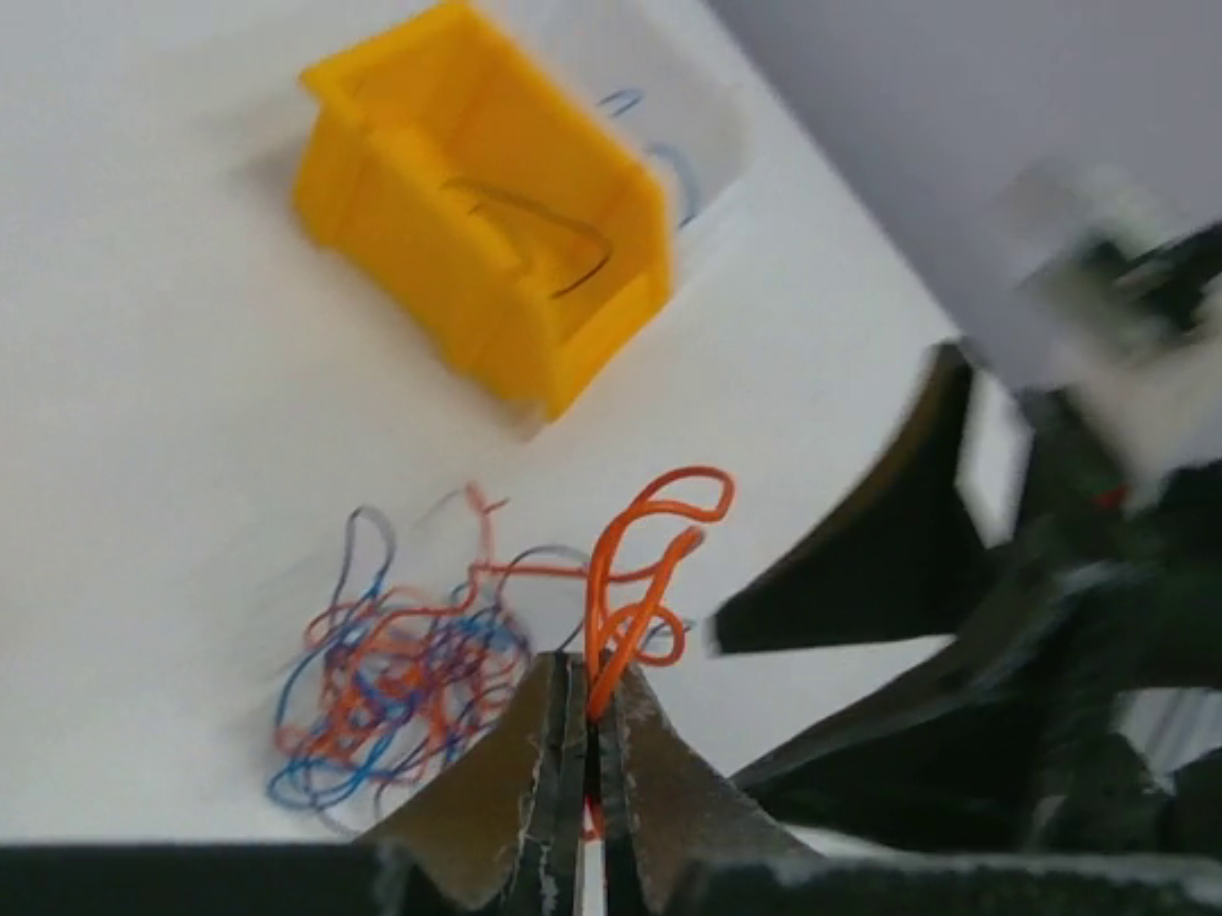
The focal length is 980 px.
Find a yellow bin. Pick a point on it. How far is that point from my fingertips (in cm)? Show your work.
Where the fingertips would meet: at (587, 672), depth ≈ 14.9 cm
Yellow bin: at (508, 148), depth ≈ 51.3 cm
Forward = object depth - fingertip depth = 51.3 - 14.9 = 36.4 cm
Right of the fingertips ≈ -4.5 cm
Down from the fingertips ≈ -23.0 cm
Distance = √(forward² + right² + down²) = √(36.4² + (-4.5)² + (-23.0)²) = 43.3 cm
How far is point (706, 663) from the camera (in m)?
0.492
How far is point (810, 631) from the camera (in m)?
0.328
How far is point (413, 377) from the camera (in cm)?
47.7
